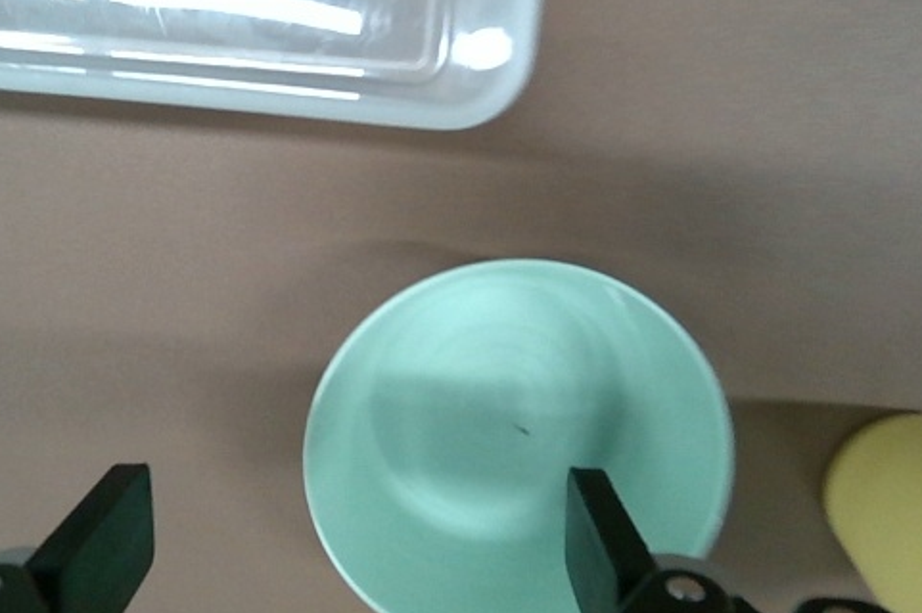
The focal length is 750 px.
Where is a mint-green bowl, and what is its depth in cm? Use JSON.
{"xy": [503, 374], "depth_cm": 24.8}
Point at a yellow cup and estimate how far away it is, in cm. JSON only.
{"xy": [921, 483], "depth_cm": 21.3}
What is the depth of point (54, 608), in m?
0.113
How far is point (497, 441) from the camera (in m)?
0.253
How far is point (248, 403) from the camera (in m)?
0.254
